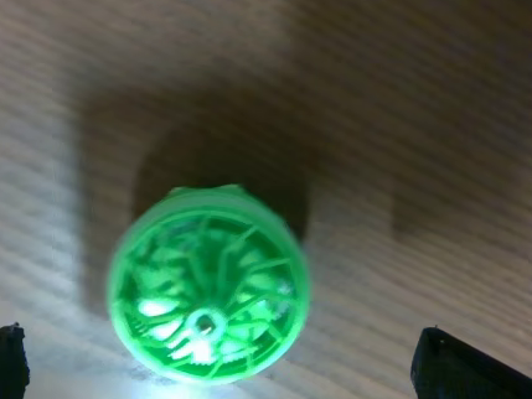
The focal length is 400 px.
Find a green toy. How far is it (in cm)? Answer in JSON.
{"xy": [208, 279], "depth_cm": 9.6}
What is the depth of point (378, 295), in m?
0.127
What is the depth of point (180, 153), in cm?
11.7
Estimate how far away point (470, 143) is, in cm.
11.5
